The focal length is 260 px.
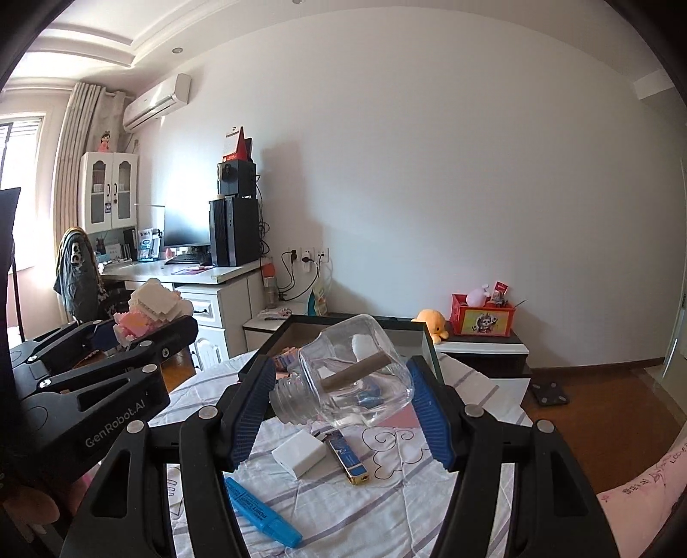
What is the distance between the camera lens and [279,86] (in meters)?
1.306

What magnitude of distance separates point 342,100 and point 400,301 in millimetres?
1257

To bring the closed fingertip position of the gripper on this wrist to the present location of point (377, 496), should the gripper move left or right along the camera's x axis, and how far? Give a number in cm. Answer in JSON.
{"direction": "right", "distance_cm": 3.8}

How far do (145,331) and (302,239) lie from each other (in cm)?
145.2

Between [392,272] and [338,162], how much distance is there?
2.297 feet

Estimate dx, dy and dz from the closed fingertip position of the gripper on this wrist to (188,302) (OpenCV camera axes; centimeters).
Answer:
(-10.0, -3.1, 2.6)

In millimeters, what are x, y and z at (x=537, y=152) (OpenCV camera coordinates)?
(1188, -844, 1070)

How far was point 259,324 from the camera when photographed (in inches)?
52.37

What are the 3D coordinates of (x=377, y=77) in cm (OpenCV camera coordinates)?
(23.3, -129.3, 117.6)

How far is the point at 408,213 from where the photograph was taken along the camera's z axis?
53.53 inches

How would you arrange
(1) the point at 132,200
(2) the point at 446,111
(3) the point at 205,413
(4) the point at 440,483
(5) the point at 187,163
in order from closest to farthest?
(3) the point at 205,413 < (4) the point at 440,483 < (2) the point at 446,111 < (5) the point at 187,163 < (1) the point at 132,200

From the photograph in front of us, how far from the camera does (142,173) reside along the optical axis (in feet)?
5.641

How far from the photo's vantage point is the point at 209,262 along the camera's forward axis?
142.7 centimetres

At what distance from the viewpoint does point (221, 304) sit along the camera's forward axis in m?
1.151

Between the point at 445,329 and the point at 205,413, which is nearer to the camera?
the point at 205,413

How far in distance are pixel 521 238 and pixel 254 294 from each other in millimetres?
1566

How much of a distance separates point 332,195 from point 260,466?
4.596 ft

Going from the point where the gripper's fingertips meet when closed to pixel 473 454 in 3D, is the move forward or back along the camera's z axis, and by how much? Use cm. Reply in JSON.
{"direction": "back", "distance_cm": 7.7}

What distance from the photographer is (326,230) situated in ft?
4.870

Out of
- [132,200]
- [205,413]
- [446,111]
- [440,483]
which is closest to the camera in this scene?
[205,413]

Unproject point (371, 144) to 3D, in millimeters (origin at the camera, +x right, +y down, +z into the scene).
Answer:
(184, -838, 1303)

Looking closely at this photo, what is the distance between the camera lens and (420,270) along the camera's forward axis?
1.423 meters

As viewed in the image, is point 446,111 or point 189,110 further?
point 189,110

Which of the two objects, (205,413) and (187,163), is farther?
(187,163)

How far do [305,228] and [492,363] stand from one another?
4.137 ft

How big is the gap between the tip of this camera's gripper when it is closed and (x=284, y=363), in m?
0.301

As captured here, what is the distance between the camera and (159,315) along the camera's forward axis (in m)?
0.132
